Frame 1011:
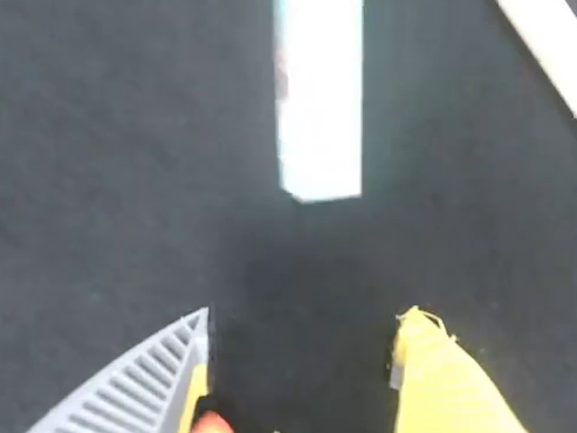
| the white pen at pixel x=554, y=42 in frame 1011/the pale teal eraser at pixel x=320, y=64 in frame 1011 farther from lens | the white pen |
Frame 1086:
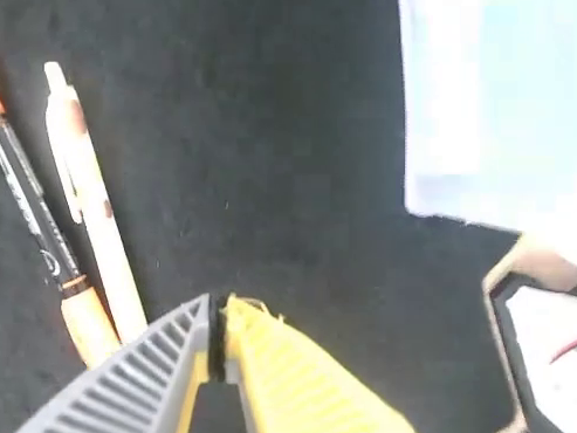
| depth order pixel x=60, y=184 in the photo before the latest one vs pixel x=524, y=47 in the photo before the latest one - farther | pixel x=524, y=47 in the photo before the latest one |
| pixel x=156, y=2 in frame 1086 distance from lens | 19.9 centimetres |
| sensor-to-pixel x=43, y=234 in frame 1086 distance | 20.0 centimetres |
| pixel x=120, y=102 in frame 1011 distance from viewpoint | 12.9 centimetres |
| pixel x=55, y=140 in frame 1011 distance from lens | 12.8 centimetres |
